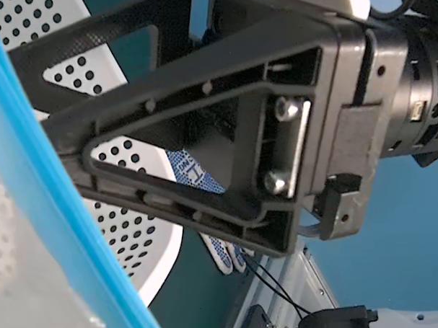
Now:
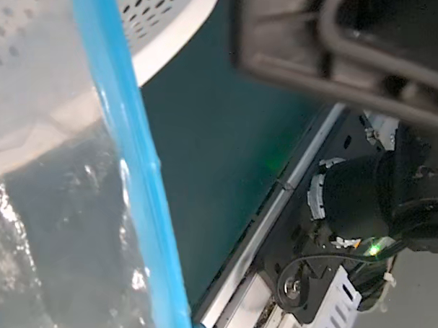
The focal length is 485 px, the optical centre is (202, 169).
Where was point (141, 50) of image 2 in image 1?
[140, 288]
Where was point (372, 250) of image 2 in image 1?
out of view
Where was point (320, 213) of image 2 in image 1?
out of view
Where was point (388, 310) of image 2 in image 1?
out of view
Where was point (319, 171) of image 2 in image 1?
out of view
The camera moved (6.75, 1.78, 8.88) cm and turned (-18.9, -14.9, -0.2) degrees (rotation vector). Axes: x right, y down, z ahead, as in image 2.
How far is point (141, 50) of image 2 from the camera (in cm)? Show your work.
Match in image 1: (140, 288)
Lens distortion: small, but non-square pixels can throw off triangulation
Estimated depth ≈ 21.7 cm
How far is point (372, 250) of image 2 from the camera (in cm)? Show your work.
Match in image 1: out of view, so can't triangulate
Estimated depth ≈ 40.1 cm
